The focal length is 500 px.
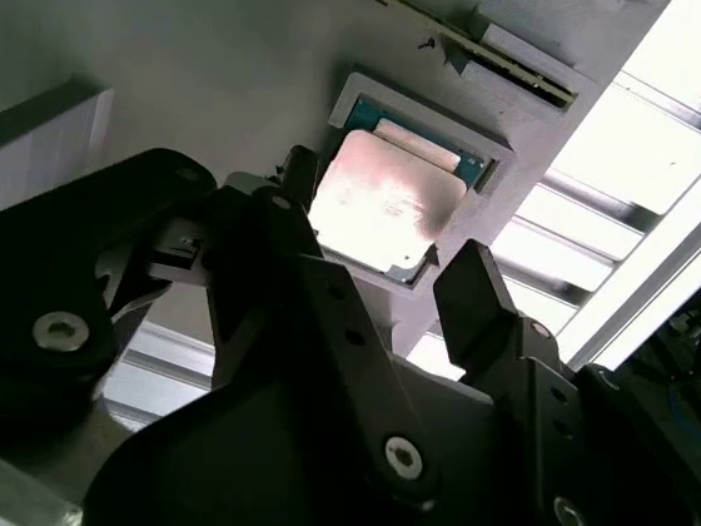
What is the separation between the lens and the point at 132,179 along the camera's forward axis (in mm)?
99

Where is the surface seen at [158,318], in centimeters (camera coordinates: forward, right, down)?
(21.2, -8.2, 2.4)

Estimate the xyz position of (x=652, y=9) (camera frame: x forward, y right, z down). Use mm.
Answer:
(140, 88, -74)

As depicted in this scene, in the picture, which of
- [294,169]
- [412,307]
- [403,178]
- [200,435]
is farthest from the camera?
[412,307]

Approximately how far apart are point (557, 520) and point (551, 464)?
1.1 cm

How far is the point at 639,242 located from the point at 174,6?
0.18 metres

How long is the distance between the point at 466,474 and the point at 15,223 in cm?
8.0

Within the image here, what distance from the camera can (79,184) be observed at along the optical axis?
91 millimetres

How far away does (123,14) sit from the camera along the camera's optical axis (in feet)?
0.48

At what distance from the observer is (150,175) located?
102 millimetres

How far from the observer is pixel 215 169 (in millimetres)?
173

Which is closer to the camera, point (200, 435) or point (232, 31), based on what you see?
point (200, 435)

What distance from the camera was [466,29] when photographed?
144 millimetres

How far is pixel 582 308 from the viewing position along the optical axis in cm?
20.9

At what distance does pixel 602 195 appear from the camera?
18.1 centimetres

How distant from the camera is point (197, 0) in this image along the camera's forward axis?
0.14 meters

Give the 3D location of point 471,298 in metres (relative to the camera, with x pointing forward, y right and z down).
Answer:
(0.139, 0.034, 0.010)

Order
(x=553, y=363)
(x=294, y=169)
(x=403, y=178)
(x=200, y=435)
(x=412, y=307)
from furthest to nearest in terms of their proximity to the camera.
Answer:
(x=412, y=307)
(x=403, y=178)
(x=294, y=169)
(x=553, y=363)
(x=200, y=435)

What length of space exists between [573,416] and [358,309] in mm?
46

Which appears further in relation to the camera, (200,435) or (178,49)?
(178,49)

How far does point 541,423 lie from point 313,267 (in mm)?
48

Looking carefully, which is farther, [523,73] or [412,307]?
[412,307]

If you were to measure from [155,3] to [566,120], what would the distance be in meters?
0.13
